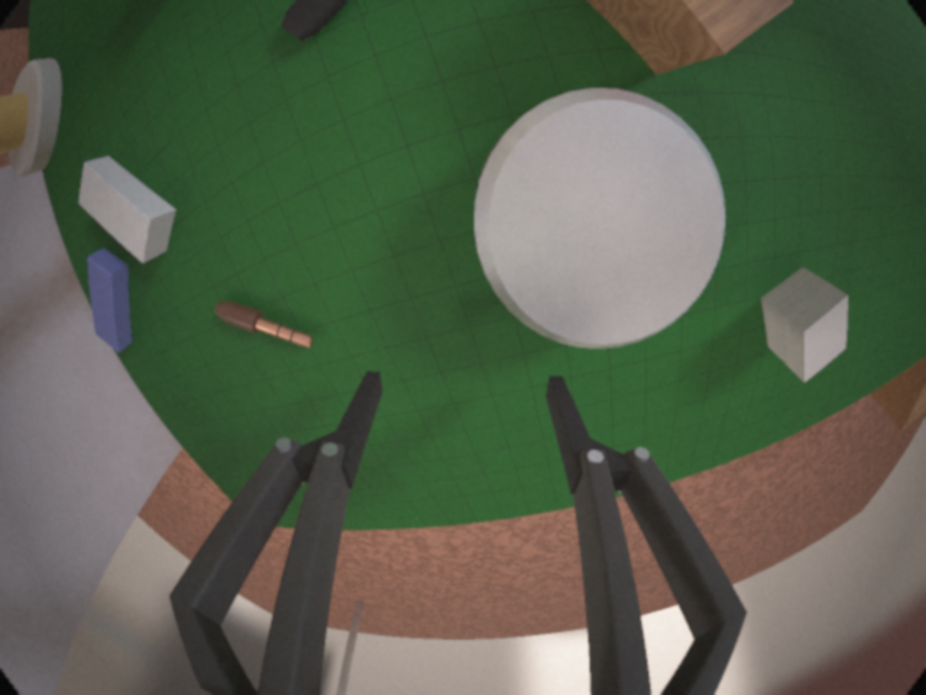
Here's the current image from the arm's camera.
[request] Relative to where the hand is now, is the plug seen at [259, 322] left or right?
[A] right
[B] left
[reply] [B] left
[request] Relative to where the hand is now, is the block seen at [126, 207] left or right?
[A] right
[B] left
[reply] [B] left
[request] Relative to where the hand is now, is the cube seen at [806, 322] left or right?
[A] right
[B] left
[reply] [A] right
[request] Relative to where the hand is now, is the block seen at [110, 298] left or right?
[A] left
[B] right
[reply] [A] left
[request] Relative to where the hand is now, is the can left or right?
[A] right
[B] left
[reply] [A] right
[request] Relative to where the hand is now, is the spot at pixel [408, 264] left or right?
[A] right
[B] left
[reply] [B] left
